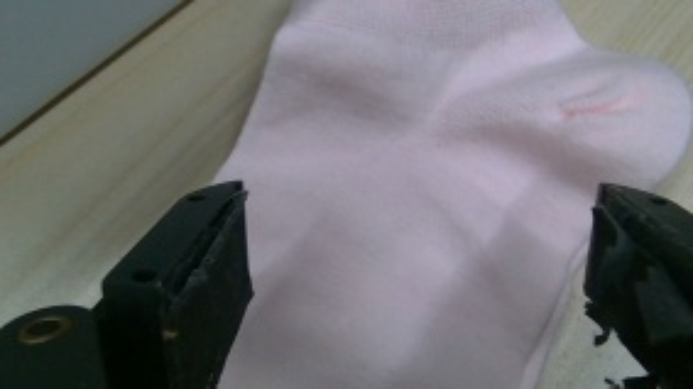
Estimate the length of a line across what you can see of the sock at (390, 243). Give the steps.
Physical size ≈ 8.7 cm
Edge pixels: (219, 173), (557, 312)
Size in the image = sqrt((557 - 219)^2 + (312 - 173)^2) = 365 px
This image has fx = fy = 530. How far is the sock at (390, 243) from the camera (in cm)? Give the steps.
Distance = focal length * physical size / size in the image = 530 * 8.7 / 365 = 12.6 cm
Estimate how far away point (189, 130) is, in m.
0.133
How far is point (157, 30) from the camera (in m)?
0.142
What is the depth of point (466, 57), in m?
0.145
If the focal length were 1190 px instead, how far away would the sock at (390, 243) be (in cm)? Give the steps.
Distance = focal length * physical size / size in the image = 1190 * 8.7 / 365 = 28.4 cm
